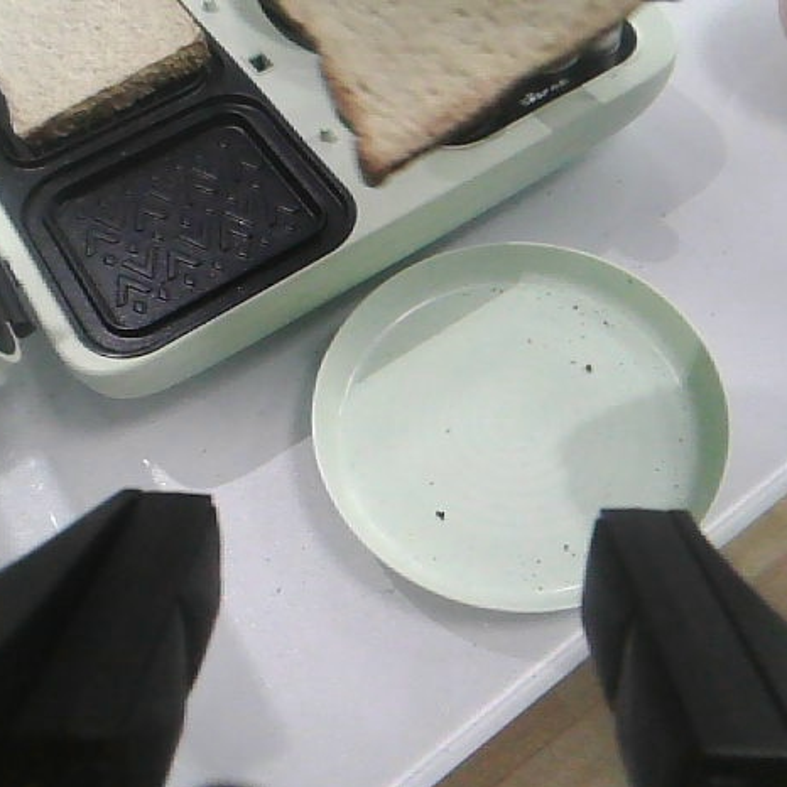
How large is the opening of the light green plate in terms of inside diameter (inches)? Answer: 6.8
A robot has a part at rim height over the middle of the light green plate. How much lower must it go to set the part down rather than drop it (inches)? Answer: 0.5
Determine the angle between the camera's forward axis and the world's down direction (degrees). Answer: 29
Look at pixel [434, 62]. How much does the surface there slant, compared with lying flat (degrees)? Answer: 24
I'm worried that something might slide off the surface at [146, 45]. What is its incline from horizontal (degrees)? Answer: 21
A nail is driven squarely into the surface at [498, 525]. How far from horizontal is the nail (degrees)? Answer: 88
